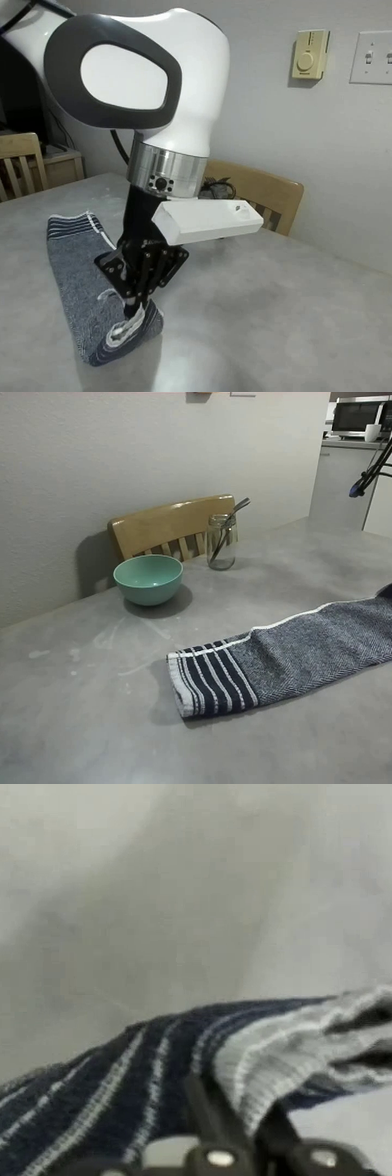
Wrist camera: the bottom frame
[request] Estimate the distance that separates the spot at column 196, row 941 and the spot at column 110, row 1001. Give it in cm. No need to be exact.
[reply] 4cm
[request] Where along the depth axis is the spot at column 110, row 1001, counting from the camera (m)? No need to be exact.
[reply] 0.30m
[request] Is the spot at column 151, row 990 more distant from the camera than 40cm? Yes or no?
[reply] No
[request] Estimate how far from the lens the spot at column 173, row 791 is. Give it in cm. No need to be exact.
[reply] 29cm
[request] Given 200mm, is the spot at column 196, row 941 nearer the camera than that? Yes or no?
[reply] No
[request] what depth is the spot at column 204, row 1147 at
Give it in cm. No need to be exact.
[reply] 13cm
